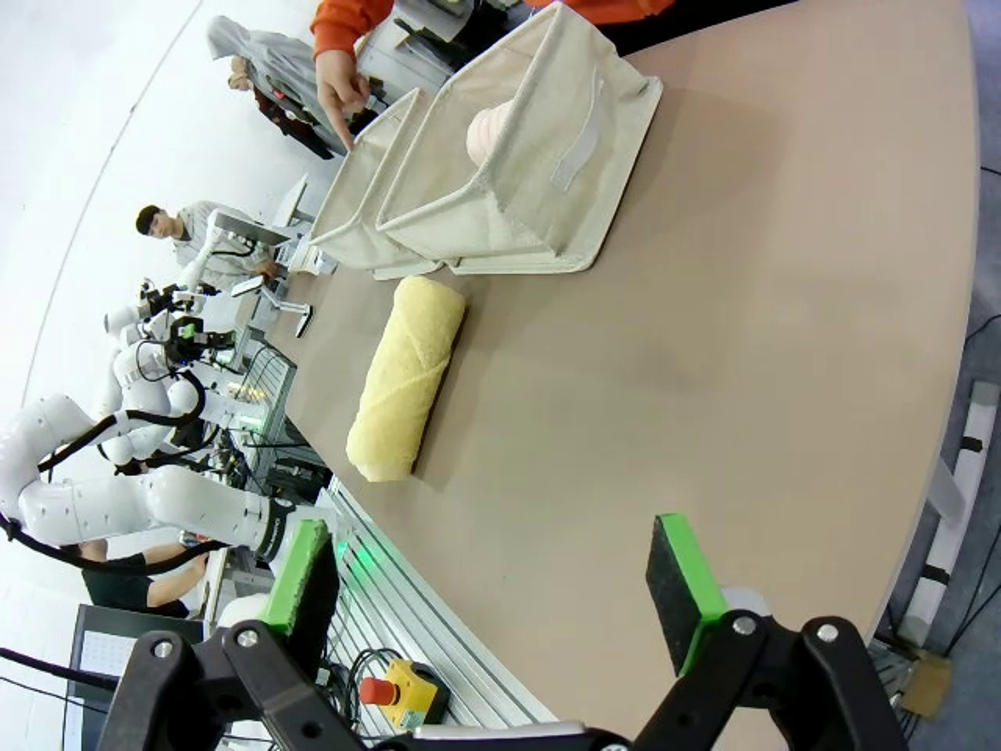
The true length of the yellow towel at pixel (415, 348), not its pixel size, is 0.221 m.
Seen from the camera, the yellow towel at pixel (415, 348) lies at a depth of 0.591 m.
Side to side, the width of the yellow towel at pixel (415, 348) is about 0.076 m.
